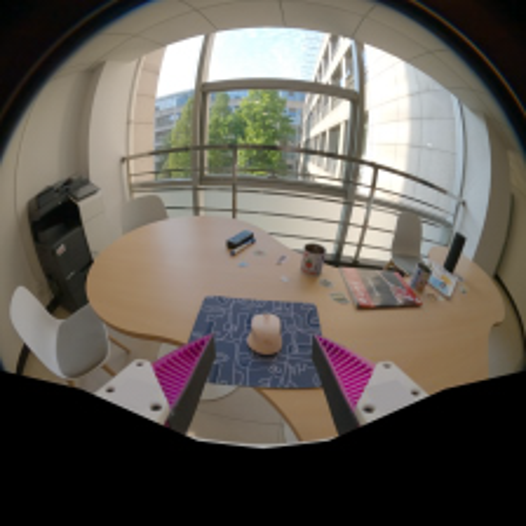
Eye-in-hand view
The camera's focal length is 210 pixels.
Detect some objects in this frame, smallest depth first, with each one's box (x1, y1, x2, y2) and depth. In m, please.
1. beige computer mouse: [247, 312, 282, 355], 0.404 m
2. dark blue mouse pad: [190, 296, 322, 387], 0.486 m
3. puzzle piece: [331, 291, 350, 305], 0.581 m
4. metal can: [411, 263, 432, 294], 0.592 m
5. magazine: [340, 268, 423, 308], 0.615 m
6. mug: [301, 244, 326, 275], 0.628 m
7. black phone: [225, 230, 254, 249], 0.826 m
8. white chair: [122, 195, 169, 235], 1.267 m
9. white chair: [387, 211, 423, 275], 1.420 m

